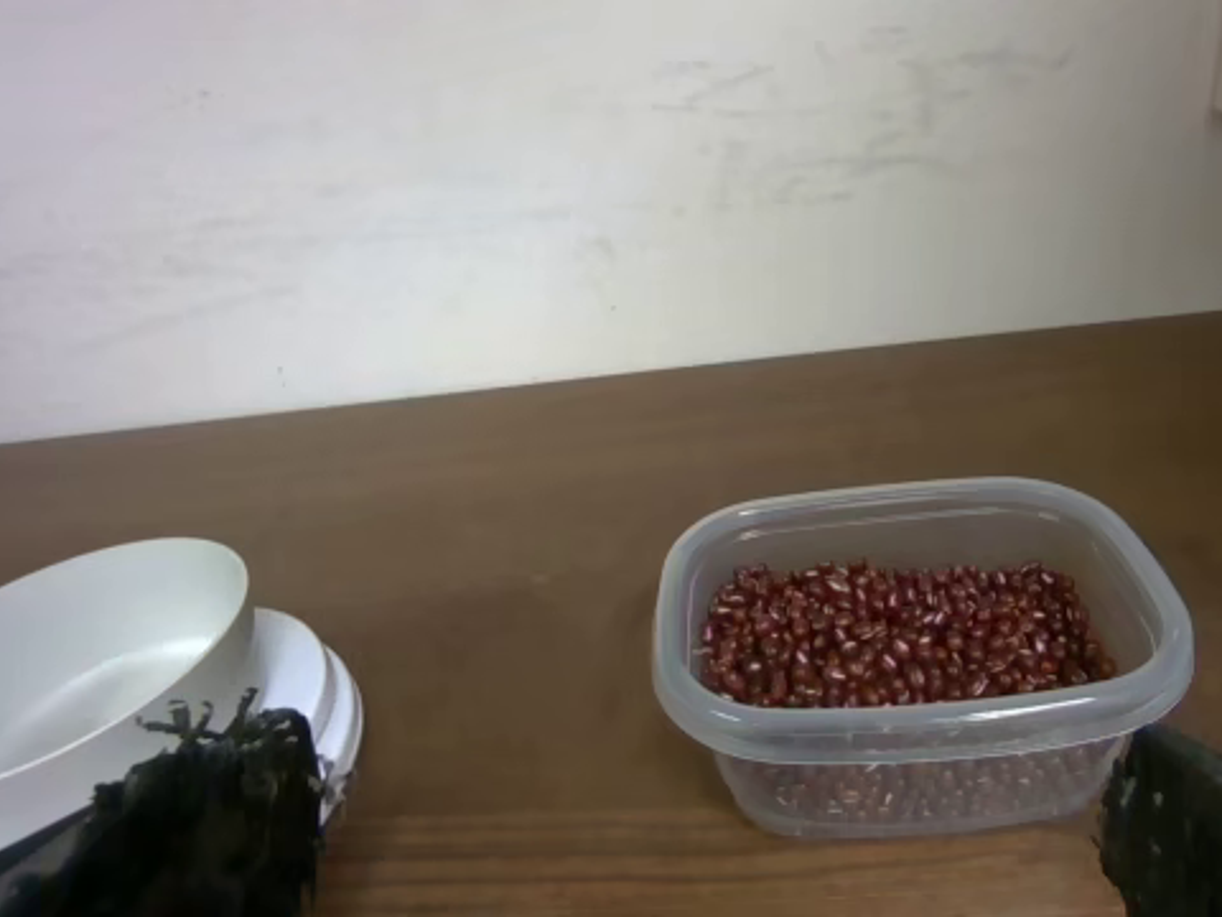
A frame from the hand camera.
Operator: The bowl near (x=963, y=765) less wide than 400 mm? Yes or no?
Robot: yes
